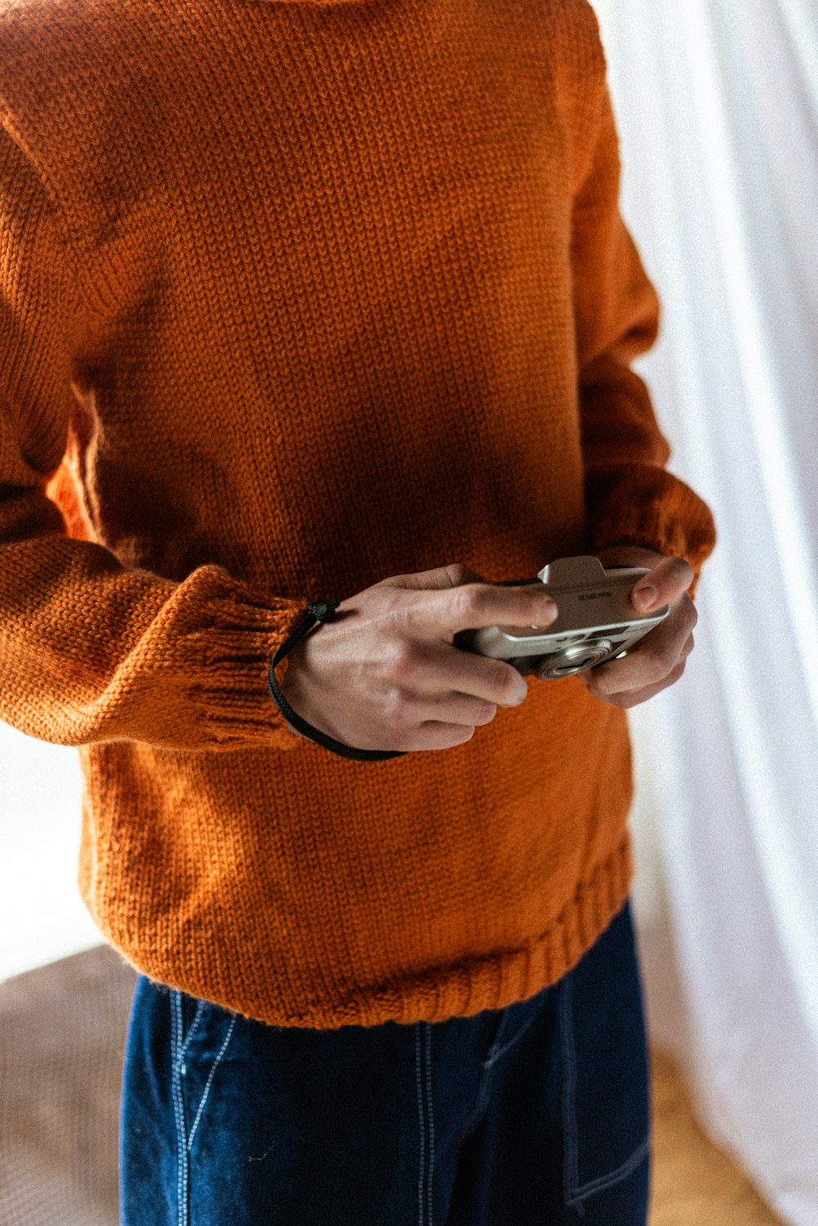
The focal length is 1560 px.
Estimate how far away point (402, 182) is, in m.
0.999
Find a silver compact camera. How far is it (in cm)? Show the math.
Position in the image: (577, 622)
Edges: (465, 649), (667, 605)
Size in pixels = √((667 − 465)² + (649 − 605)²) = 207 px
Actual size ≈ 12.0 cm
Distance = focal length × actual size / size in pixels = 1560 × 12.0 / 207 = 90.4 cm
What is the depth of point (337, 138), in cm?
98.0
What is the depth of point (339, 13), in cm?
98.1
